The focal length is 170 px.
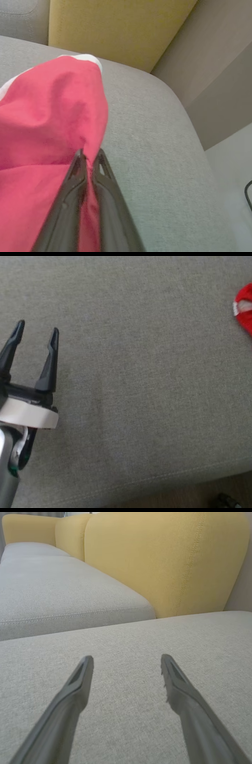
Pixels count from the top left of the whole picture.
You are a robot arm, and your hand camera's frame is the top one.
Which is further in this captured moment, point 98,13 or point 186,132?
point 98,13

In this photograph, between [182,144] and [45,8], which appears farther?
[45,8]

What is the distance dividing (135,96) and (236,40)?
0.214m

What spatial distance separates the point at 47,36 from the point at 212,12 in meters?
0.402

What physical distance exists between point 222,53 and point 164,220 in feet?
1.122

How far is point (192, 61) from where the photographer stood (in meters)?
0.448

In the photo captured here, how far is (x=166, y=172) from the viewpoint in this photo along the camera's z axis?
238 mm

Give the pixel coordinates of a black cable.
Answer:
(245, 190)

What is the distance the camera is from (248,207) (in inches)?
21.27

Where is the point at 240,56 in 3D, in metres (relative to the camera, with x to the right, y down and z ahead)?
(0.201, -0.124, 0.362)

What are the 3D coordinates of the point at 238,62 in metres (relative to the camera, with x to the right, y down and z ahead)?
(0.203, -0.116, 0.370)

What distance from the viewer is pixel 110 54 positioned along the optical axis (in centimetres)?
45.4

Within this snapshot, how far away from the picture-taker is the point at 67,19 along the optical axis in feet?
1.253

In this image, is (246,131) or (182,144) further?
(246,131)

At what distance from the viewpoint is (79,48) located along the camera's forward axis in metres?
0.425

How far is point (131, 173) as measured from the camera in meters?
0.210

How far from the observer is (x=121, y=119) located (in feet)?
0.854

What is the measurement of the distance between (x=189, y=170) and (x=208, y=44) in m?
0.292

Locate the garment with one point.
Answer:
(21, 139)
